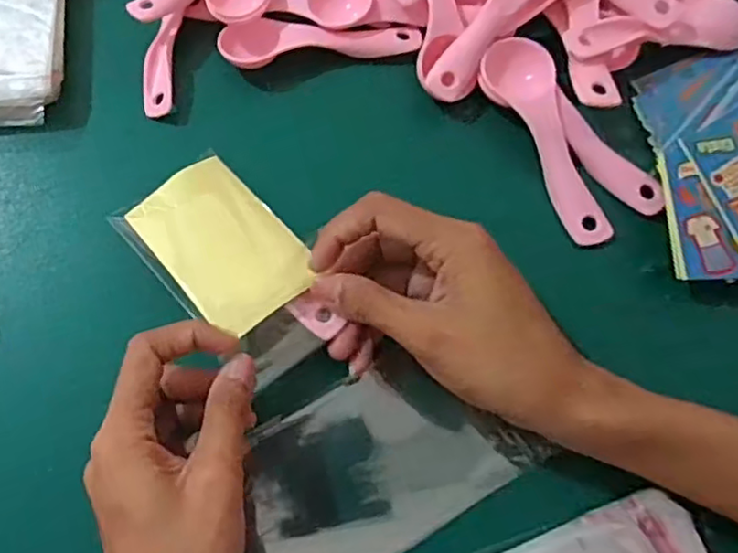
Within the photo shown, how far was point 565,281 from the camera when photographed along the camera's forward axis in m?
0.35

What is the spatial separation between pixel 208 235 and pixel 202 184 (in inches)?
1.14

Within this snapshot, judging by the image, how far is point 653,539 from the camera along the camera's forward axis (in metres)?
0.30

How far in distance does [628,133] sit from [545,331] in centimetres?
14.9

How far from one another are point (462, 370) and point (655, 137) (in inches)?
7.13

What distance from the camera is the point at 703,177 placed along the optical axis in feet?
1.10

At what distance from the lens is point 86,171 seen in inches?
12.90

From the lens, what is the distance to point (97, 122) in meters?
0.33

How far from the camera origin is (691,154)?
337mm

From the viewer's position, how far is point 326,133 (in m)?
0.36

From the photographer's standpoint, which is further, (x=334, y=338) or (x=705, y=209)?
(x=705, y=209)

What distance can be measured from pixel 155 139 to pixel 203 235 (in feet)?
0.20

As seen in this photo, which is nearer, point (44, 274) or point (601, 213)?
point (44, 274)

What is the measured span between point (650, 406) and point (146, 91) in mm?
274

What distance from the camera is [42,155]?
32.4 centimetres

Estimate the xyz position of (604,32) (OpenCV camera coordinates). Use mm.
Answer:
(115, -129, 351)

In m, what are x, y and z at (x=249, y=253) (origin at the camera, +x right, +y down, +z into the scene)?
(-0.068, -0.014, 0.344)

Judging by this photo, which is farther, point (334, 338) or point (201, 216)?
point (201, 216)

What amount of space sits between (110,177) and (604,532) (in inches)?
11.04

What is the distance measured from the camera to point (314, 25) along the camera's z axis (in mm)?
348

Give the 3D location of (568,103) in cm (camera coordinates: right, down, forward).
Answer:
(9.7, -9.2, 35.3)
